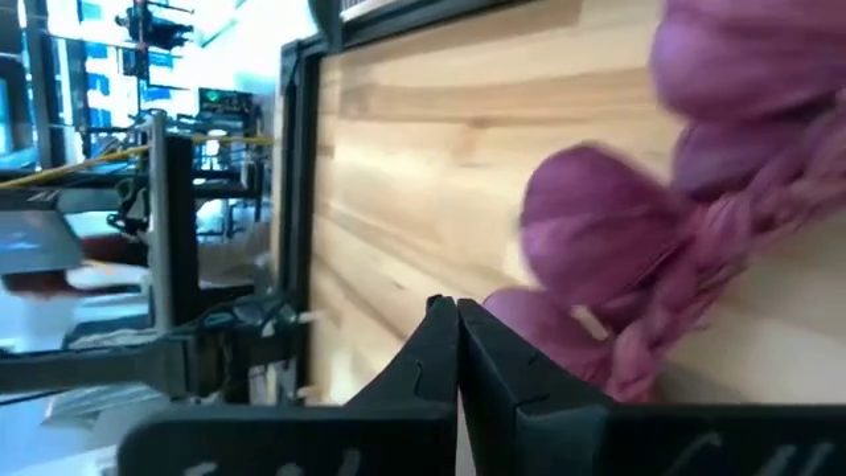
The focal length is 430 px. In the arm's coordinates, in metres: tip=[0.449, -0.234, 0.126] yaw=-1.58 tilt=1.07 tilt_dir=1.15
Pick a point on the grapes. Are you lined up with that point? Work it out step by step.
Grapes: at (596, 226)
Spot straight below the gripper: (597, 301)
Gap right in the image ≈ 0.004 m
Gap up in the image ≈ 0.024 m
Image right, in the arm's axes = (cos(yaw), sin(yaw)) = (cos(-1.58), sin(-1.58)) = (-0.009, -1.000)
Image up, in the arm's axes = (-sin(yaw), cos(yaw)) = (1.000, -0.009)
Move = gap right * image right + gap up * image up = 0.004 * (-0.009, -1.000) + 0.024 * (1.000, -0.009) = (0.024, -0.004) m
New position = tip + move = (0.449, -0.234) + (0.024, -0.004) = (0.473, -0.238) m
Length of the move = sqrt(0.024^2 + (-0.004)^2) = 0.024 m
Lined up (within 0.02 m)? 0.024 >= 0.02, so no
